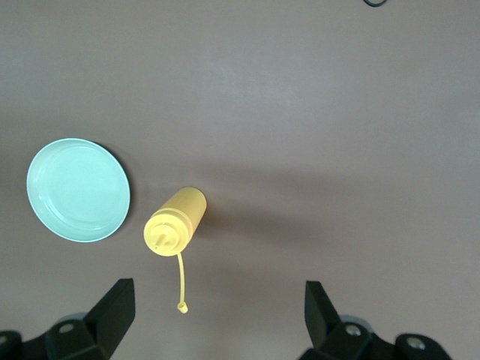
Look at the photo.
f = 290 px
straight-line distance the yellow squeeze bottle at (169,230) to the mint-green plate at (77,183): 0.28 m
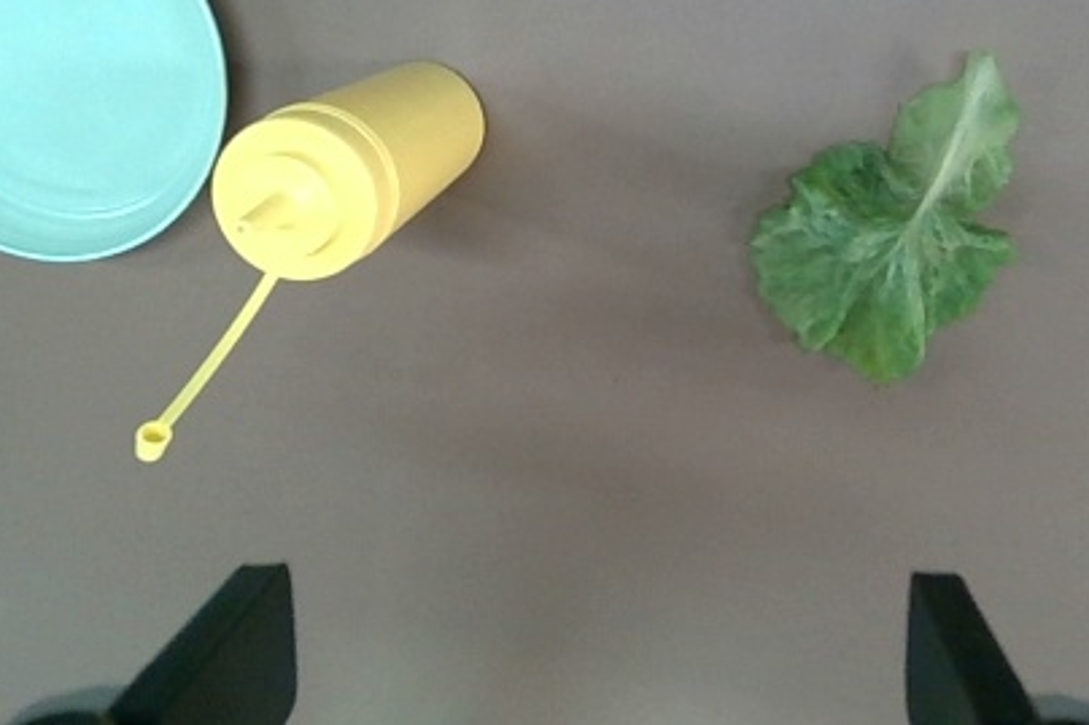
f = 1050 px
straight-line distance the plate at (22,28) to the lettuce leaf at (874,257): 0.45 m
